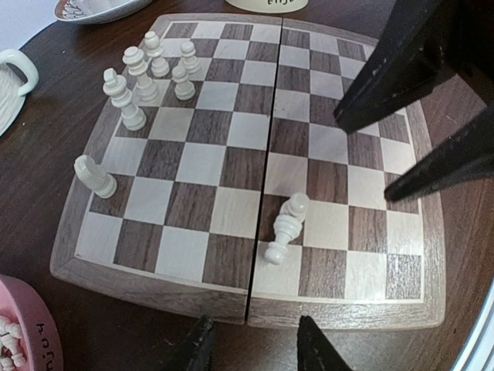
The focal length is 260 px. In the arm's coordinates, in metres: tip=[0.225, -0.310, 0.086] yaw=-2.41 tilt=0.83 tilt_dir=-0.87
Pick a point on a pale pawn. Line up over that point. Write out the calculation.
Pale pawn: pixel (160, 67)
Going straight down, the gripper lands at: (253, 318)
Gap right in the picture ≈ -0.082 m
Gap up in the picture ≈ 0.186 m
Picture right, in the arm's axes = (cos(yaw), sin(yaw)) = (cos(-2.41), sin(-2.41)) = (-0.744, -0.668)
Picture up, in the arm's axes = (-sin(yaw), cos(yaw)) = (0.668, -0.744)
Move = gap right × picture right + gap up × picture up = -0.082 × (-0.744, -0.668) + 0.186 × (0.668, -0.744) = (0.185, -0.084) m
New position = tip + move = (0.225, -0.310) + (0.185, -0.084) = (0.410, -0.394) m
Length of the move = √(0.185² + (-0.084)²) = 0.203 m
Already lined up (within 0.02 m)? 0.203 ≥ 0.02, so no
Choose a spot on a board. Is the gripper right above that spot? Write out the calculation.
Board: pixel (210, 170)
Going straight down, the gripper lands at: (253, 318)
Gap right in the picture ≈ -0.030 m
Gap up in the picture ≈ 0.093 m
Picture right, in the arm's axes = (cos(yaw), sin(yaw)) = (cos(-2.41), sin(-2.41)) = (-0.744, -0.668)
Picture up, in the arm's axes = (-sin(yaw), cos(yaw)) = (0.668, -0.744)
Move = gap right × picture right + gap up × picture up = -0.030 × (-0.744, -0.668) + 0.093 × (0.668, -0.744) = (0.084, -0.049) m
New position = tip + move = (0.225, -0.310) + (0.084, -0.049) = (0.309, -0.359) m
Length of the move = √(0.084² + (-0.049)²) = 0.097 m
Lined up (within 0.02 m)? 0.097 ≥ 0.02, so no
